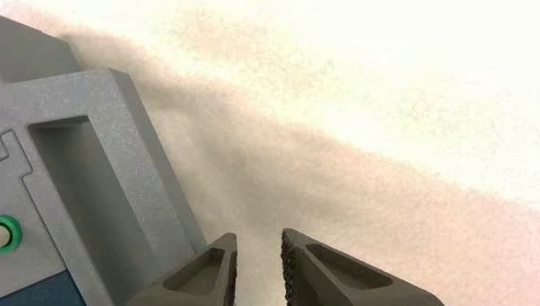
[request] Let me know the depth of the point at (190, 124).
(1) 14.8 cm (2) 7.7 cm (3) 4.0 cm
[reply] 1
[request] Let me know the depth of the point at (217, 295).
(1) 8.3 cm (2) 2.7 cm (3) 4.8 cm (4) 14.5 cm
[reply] 1
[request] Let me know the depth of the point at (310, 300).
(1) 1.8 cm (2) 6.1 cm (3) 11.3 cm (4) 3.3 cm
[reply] 3
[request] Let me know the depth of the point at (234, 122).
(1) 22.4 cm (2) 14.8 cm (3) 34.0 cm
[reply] 2
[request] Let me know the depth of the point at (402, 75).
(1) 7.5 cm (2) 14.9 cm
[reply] 2
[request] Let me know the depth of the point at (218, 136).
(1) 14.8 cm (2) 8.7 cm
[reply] 1
